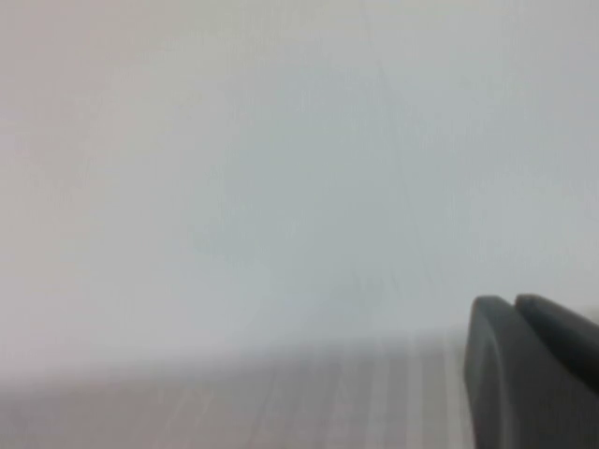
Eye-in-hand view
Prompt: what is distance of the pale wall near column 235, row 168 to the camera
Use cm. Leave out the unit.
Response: 66.1

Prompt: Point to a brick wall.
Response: No brick wall in this image.

